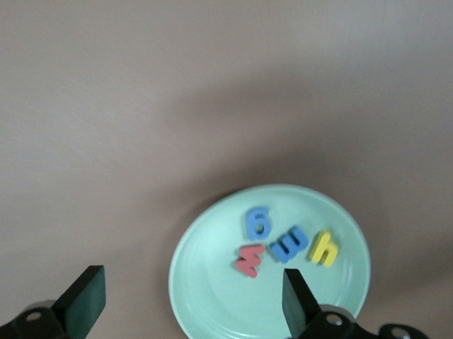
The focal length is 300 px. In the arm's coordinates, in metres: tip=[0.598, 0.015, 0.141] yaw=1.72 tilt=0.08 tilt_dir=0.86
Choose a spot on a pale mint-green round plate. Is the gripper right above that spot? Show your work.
Pale mint-green round plate: pixel (228, 310)
Where the gripper would land: (195, 209)
Error right in the image ~ 0.032 m
Error up in the image ~ -0.113 m
Image right, in the arm's axes = (cos(yaw), sin(yaw)) = (cos(1.72), sin(1.72)) = (-0.149, 0.989)
Image up, in the arm's axes = (-sin(yaw), cos(yaw)) = (-0.989, -0.149)
Move = error right * image right + error up * image up = 0.032 * (-0.149, 0.989) + (-0.113) * (-0.989, -0.149) = (0.107, 0.048) m
Target = tip + move = (0.598, 0.015) + (0.107, 0.048) = (0.705, 0.063) m
Distance to move = sqrt(0.107**2 + 0.048**2) = 0.117 m
Lined up (within 0.02 m)? 0.117 >= 0.02, so no
